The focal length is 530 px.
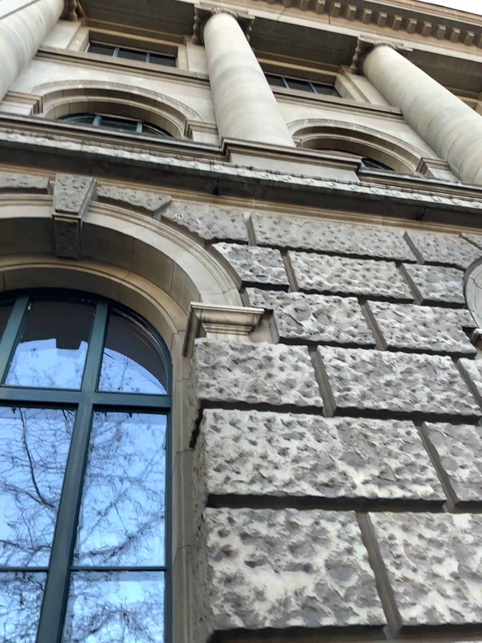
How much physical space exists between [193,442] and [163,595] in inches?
28.3

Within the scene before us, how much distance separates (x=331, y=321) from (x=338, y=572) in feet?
5.09

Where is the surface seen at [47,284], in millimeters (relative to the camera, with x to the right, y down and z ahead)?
(-1348, -221, 3744)

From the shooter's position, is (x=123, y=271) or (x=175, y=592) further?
(x=123, y=271)

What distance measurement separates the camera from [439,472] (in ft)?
8.15

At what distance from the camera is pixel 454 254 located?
4.19 m

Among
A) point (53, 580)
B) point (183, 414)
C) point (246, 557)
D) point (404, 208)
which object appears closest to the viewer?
point (246, 557)

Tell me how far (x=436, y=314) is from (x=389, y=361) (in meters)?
0.69

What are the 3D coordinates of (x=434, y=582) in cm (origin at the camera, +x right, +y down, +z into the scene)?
(75, 103, 205)

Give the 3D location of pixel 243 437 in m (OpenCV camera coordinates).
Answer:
(0.02, 0.55, 2.40)

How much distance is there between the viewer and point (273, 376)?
2744mm

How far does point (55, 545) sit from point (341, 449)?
1.43 metres

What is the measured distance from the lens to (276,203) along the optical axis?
4.37 meters

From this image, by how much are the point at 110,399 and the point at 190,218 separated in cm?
144

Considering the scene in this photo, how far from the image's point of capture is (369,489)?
2336mm

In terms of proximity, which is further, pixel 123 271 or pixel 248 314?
pixel 123 271

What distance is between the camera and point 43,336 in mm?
4406

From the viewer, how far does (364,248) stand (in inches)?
158

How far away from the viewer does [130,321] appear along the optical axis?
424 cm

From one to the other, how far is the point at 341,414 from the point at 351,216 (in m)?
2.25

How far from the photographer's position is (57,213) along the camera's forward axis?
146 inches

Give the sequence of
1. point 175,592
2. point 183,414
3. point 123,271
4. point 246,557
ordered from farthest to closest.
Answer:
point 123,271 → point 183,414 → point 175,592 → point 246,557

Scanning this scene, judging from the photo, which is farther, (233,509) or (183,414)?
(183,414)
